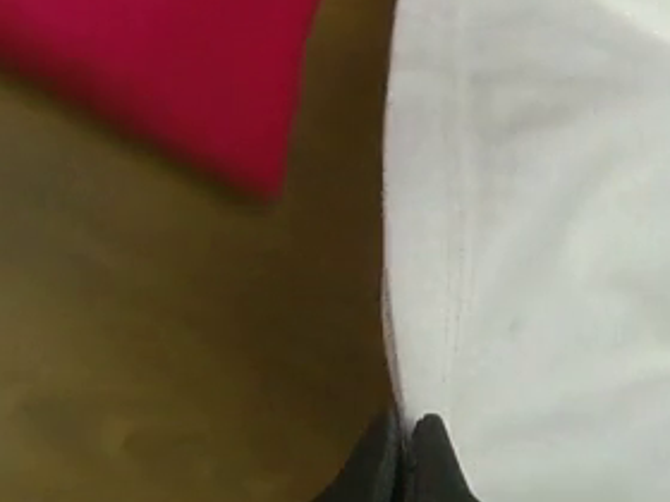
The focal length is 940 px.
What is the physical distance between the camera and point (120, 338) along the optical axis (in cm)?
33.4

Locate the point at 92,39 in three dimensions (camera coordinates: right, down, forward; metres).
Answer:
(-0.081, -0.071, 0.332)

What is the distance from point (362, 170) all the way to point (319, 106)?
1.28 inches

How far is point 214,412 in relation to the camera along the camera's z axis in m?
0.345

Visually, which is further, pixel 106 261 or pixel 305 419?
pixel 305 419

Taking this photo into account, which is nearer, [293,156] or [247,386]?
[247,386]

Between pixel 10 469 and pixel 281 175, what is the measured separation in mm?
152

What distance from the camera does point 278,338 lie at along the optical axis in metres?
0.367

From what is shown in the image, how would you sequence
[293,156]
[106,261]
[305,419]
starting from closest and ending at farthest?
[106,261] → [305,419] → [293,156]

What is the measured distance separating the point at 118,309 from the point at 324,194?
0.102 meters

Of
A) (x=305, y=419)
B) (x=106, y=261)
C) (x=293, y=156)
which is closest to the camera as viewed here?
(x=106, y=261)

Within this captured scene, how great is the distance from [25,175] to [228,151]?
71 mm

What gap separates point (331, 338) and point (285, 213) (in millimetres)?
53

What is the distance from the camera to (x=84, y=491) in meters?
0.314

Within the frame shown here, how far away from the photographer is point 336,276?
388mm

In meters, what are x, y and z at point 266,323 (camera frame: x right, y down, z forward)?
(-0.026, 0.029, 0.366)

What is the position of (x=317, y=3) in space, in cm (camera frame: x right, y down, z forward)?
(-0.7, -10.5, 41.0)

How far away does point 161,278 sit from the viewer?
0.348 m

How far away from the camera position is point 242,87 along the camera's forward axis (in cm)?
35.9

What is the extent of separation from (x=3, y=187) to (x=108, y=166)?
3.7 cm

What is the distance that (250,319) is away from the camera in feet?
1.189

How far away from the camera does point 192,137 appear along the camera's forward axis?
0.349 meters
